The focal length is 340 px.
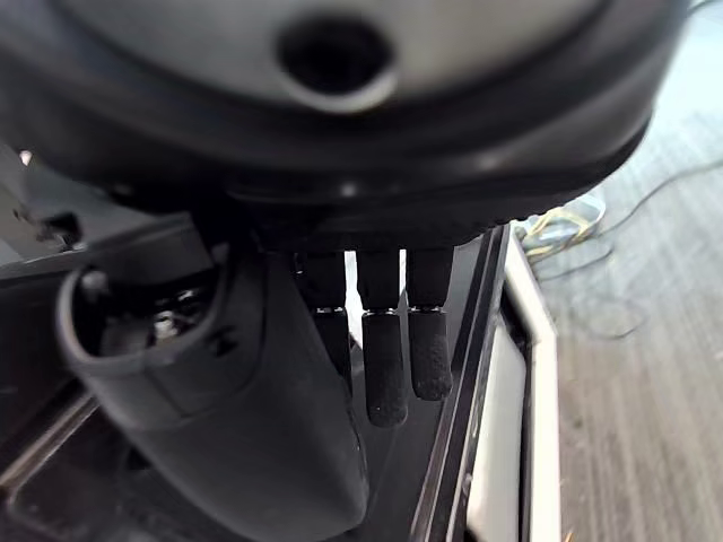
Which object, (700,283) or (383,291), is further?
(700,283)

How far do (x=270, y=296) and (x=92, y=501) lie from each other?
0.171 m

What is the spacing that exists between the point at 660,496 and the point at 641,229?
27.33 inches

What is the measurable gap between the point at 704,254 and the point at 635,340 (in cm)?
27.7

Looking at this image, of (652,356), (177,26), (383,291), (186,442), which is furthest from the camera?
(652,356)

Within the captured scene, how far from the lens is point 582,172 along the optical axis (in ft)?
0.206

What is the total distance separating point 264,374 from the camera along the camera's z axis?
63mm

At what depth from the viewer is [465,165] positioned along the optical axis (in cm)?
5.5

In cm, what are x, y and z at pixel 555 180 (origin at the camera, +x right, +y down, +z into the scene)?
(3.6, -1.9, 6.3)

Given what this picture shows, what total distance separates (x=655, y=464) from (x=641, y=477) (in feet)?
0.111

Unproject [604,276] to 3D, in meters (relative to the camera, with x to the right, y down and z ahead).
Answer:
(0.654, -0.019, 0.915)

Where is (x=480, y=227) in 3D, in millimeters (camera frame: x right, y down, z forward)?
(27, -13, 78)

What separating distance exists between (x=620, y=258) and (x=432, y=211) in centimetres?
110.6

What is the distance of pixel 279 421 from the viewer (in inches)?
2.68

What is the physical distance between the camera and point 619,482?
0.608 metres

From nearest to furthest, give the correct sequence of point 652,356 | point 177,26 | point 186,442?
point 177,26
point 186,442
point 652,356

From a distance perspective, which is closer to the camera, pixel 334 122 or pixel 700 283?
pixel 334 122

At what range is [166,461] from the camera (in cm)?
6.2

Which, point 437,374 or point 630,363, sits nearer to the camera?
point 437,374

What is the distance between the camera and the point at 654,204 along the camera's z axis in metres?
0.987

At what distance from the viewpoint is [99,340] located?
2.18 inches

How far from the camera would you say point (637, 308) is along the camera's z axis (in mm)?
796

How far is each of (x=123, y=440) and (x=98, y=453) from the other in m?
0.011
